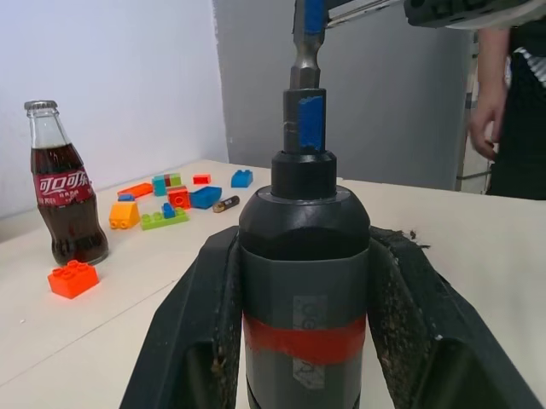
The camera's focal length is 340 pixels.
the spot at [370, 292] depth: 8.7 cm
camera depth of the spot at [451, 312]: 6.2 cm
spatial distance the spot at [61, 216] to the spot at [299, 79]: 37.9 cm
